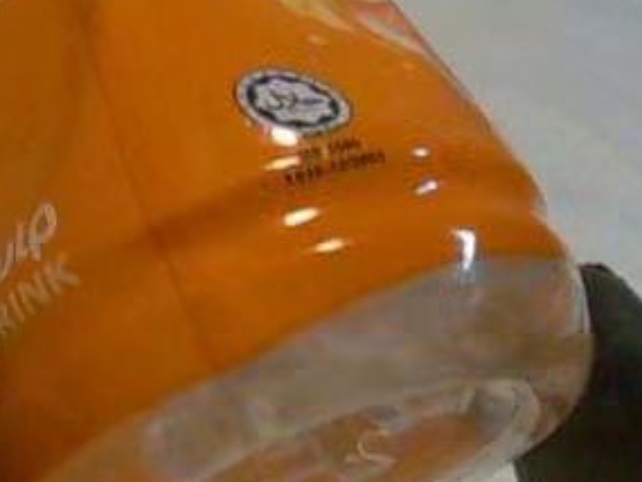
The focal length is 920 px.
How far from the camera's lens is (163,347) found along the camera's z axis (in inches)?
2.32

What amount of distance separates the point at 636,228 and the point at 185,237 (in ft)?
1.543

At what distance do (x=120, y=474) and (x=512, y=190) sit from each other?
0.035 meters

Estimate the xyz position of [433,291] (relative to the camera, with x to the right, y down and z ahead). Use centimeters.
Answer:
(0.7, 0.3, 6.3)

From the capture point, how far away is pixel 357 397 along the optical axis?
0.065m

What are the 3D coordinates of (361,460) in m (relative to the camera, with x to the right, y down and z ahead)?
(0.003, 0.018, 0.079)

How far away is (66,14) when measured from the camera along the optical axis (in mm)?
75

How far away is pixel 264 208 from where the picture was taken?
61 millimetres

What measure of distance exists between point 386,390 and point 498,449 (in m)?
0.024

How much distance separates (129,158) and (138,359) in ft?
0.047

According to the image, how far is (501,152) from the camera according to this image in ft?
0.239

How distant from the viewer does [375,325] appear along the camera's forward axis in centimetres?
6.2

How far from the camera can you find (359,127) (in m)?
0.066

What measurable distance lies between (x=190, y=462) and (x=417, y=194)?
0.078ft

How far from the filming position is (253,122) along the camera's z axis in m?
0.064

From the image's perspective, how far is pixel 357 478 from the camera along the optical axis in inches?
3.25

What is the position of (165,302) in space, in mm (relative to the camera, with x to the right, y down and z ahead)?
(-10, 4, 59)

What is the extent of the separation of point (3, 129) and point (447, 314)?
1.51 inches
